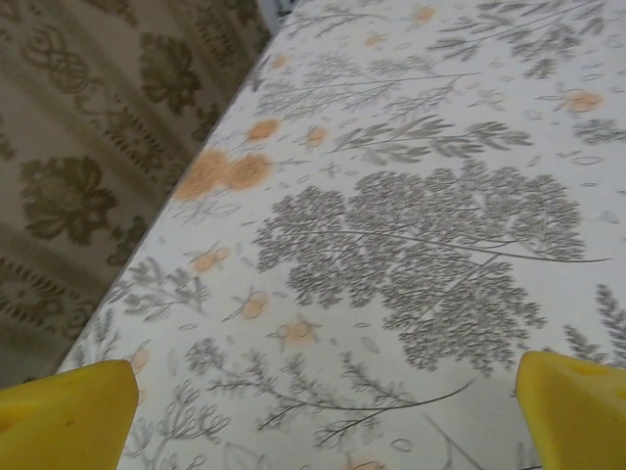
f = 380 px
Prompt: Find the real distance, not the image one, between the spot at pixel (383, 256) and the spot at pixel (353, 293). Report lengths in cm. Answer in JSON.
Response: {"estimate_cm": 2.3}

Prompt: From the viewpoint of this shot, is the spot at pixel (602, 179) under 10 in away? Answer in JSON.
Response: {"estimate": true}

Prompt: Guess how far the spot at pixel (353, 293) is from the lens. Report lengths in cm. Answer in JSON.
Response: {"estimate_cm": 17.7}

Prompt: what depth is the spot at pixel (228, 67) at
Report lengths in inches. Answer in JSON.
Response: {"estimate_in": 15.6}

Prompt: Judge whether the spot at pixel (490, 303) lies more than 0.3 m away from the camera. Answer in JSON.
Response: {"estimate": false}

